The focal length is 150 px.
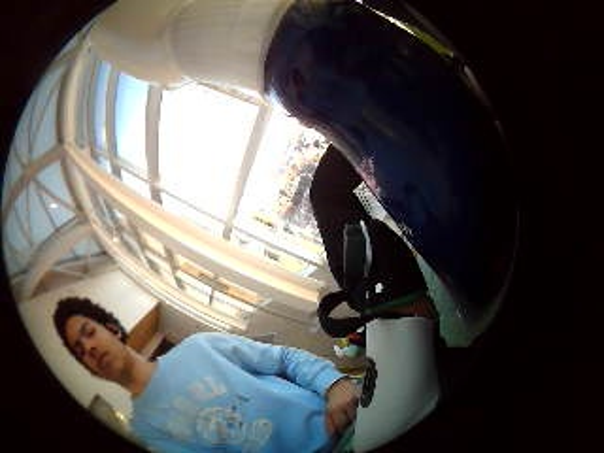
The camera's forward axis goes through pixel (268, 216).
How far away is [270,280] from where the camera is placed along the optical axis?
53.78 inches

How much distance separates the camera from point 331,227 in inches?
17.62

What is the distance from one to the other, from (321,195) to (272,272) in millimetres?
1186

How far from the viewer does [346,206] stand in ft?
1.438

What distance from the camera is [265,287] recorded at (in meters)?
1.311

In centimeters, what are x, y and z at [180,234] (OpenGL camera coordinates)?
(-93.7, -19.6, -141.3)

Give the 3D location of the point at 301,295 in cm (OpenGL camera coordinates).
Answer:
(31.9, -76.0, -128.5)

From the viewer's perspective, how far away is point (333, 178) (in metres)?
0.456

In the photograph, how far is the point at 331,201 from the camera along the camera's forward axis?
18.10 inches

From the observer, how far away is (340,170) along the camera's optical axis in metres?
0.443

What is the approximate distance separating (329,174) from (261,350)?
2.047ft

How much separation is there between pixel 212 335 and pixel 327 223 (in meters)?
0.519

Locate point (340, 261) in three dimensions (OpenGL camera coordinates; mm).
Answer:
(228, -141, -419)

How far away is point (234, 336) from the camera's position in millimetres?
382

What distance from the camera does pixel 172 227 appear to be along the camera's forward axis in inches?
58.12
